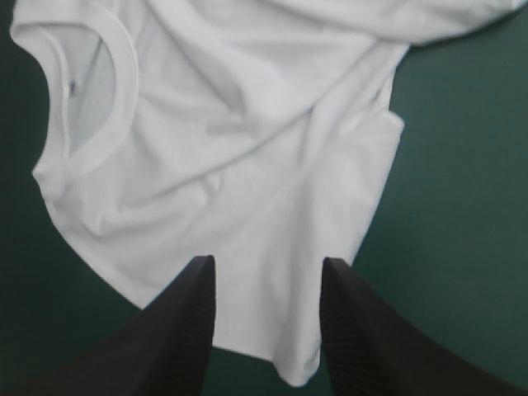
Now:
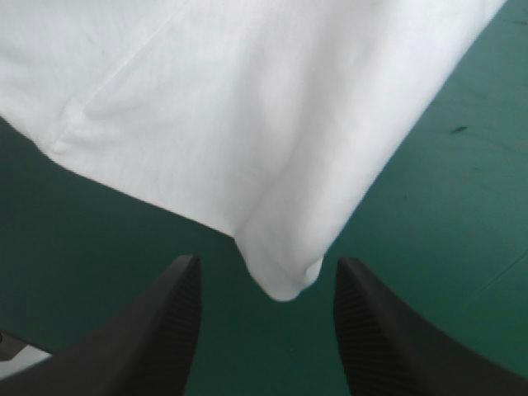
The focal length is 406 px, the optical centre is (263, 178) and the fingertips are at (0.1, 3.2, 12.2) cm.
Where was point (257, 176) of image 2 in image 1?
[277, 323]
